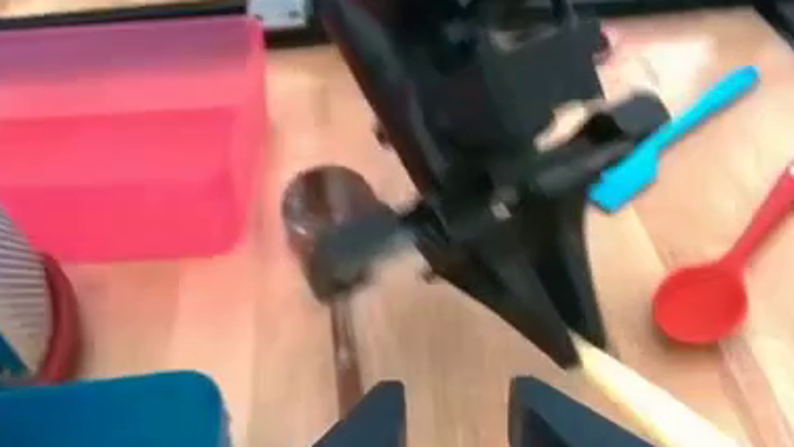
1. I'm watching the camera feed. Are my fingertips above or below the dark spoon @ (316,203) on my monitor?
Below.
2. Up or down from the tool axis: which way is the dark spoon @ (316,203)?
Down.
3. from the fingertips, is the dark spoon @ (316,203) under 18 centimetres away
No.
